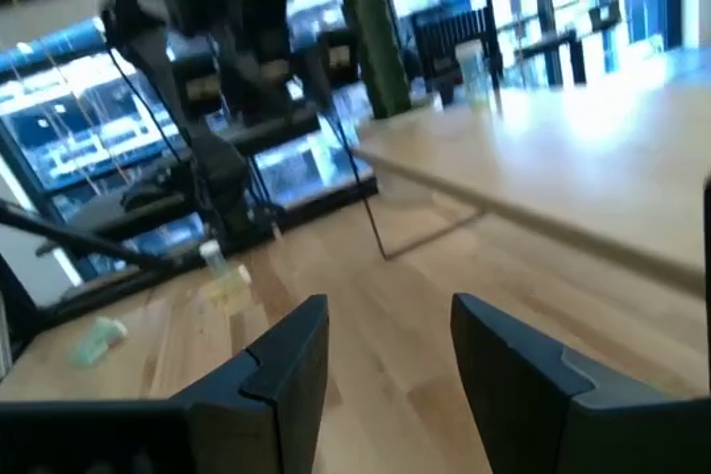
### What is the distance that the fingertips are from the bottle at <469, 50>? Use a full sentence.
The Euclidean distance from the gripper fingertips to the bottle at <469, 50> is 414 millimeters.

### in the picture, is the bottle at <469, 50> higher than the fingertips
Yes.

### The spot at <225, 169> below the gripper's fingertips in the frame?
No.

